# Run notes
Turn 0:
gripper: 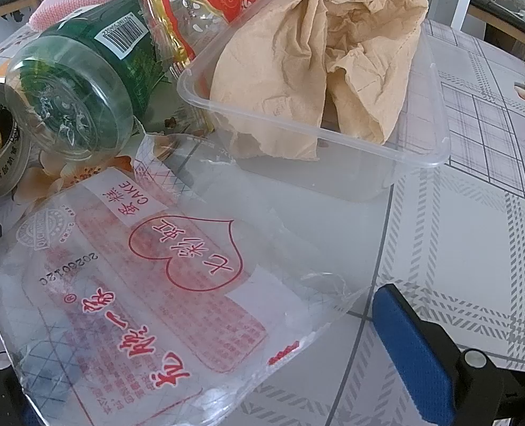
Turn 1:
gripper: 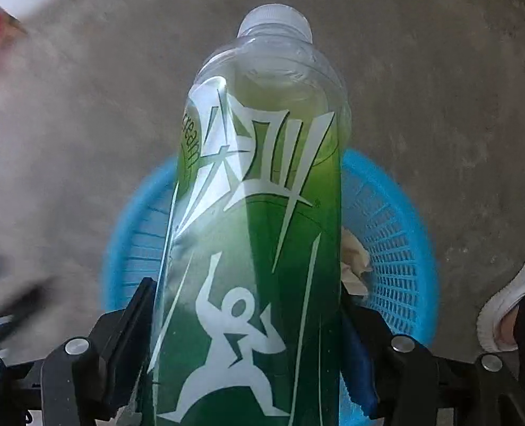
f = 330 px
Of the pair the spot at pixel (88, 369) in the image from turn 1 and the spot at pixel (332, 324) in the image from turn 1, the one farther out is the spot at pixel (332, 324) in the image from turn 1.
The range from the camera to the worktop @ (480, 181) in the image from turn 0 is 16.1 cm.
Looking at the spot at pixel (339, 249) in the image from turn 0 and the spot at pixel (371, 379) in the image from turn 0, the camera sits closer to the spot at pixel (371, 379) in the image from turn 0.
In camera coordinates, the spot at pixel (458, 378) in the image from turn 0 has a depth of 6.3 cm.
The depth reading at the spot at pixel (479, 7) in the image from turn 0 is 67.5 cm.
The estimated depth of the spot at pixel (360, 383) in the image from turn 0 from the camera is 10.1 cm.
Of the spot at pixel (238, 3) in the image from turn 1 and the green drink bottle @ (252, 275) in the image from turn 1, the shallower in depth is the green drink bottle @ (252, 275) in the image from turn 1.
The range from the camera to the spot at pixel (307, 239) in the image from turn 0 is 13.3 cm.
